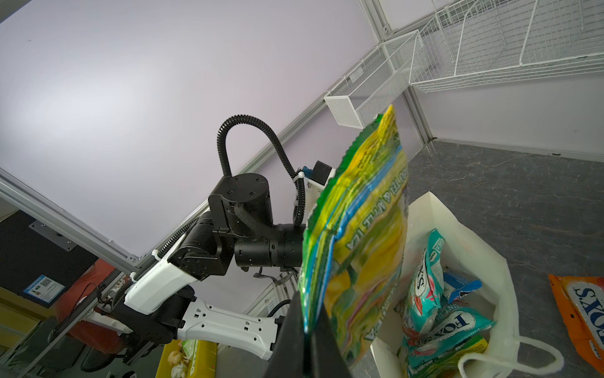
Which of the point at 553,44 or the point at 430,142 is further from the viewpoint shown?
the point at 430,142

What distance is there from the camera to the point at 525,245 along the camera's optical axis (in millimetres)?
431

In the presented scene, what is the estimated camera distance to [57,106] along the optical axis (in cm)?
49.2

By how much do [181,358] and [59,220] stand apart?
573mm

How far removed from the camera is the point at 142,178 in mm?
586

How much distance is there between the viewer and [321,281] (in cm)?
7.4

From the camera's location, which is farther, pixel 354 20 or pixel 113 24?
pixel 354 20

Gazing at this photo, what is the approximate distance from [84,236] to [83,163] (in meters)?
0.177

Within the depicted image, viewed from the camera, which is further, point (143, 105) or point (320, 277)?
point (143, 105)

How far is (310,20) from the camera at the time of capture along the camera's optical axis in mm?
625

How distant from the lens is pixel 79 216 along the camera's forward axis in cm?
56.2

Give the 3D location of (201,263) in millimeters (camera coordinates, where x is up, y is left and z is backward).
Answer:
(-101, 137, -279)

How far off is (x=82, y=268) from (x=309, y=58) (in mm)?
931

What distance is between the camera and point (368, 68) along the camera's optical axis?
692 mm

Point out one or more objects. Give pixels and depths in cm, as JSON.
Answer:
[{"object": "blue wrapper", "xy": [459, 287], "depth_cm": 37.0}]

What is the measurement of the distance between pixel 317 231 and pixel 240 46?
646 millimetres

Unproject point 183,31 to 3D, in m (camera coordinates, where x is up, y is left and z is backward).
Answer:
(0.354, 0.308, -0.534)

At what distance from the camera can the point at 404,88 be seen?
0.598m
